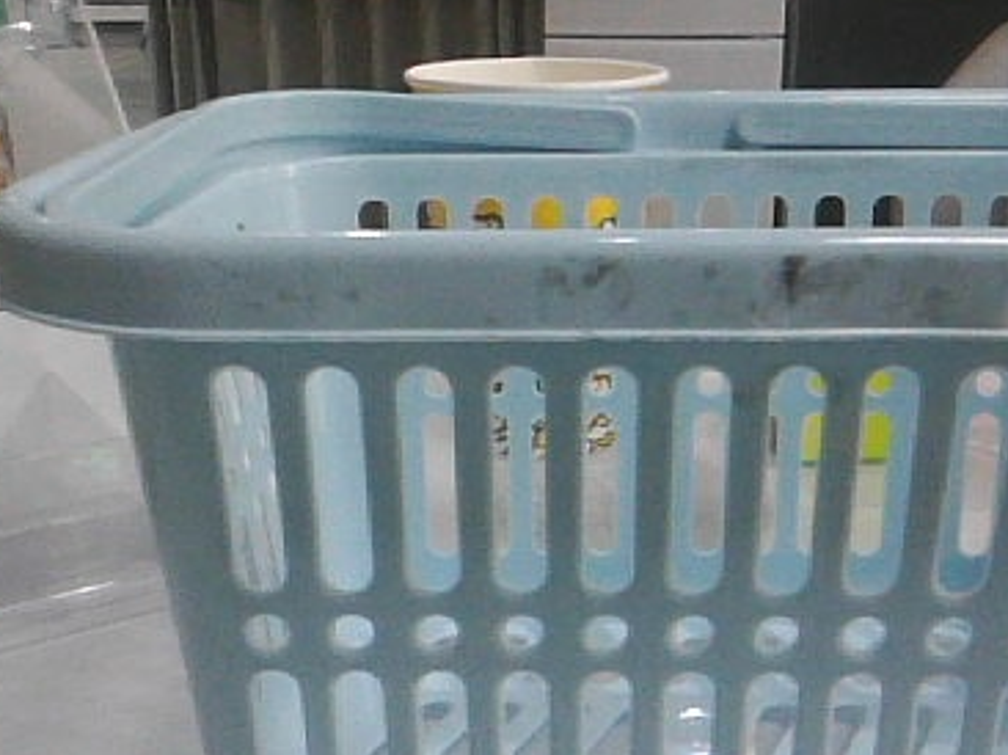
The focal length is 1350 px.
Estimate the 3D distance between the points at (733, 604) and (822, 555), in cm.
2.2
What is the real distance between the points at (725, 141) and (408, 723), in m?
0.242
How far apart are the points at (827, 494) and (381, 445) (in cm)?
9.4
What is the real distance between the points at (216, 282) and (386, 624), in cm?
8.9
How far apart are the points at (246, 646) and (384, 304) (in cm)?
9.7
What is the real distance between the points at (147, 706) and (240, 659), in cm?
15.7
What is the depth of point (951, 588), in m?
0.296
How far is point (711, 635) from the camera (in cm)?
30.3
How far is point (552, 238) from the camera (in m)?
0.245
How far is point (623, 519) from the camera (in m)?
0.290
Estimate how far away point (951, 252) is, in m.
0.244
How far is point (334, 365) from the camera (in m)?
0.274
